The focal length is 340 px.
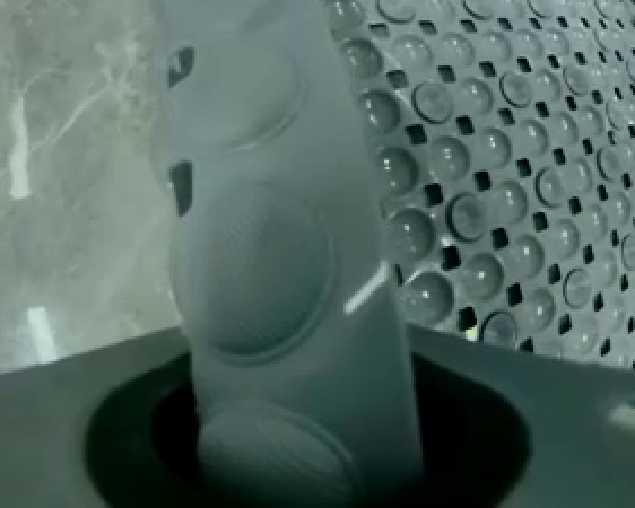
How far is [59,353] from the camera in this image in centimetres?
11.8

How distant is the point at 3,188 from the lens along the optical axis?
11.0cm

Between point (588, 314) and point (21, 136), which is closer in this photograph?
point (21, 136)

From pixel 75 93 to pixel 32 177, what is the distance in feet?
0.13

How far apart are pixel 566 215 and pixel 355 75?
128mm

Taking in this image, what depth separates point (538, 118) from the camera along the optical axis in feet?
0.50

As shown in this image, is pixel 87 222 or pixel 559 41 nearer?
pixel 87 222

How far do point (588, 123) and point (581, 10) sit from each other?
0.317 feet

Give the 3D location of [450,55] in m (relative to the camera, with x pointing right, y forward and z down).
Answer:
(0.068, 0.142, -0.093)

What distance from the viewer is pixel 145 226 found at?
0.12m

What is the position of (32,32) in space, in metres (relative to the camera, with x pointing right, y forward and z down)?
(-0.138, 0.107, -0.095)

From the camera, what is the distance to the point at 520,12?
15.4 centimetres

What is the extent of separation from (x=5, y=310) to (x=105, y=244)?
5.3cm

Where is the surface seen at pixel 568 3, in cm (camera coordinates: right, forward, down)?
(18.0, 16.4, -15.7)

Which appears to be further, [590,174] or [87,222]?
[590,174]

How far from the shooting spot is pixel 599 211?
162 mm

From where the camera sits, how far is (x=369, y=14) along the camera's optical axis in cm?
13.3

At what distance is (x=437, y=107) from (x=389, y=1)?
6.1 cm

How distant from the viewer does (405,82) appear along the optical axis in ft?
0.45

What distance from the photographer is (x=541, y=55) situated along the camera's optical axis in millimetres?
155
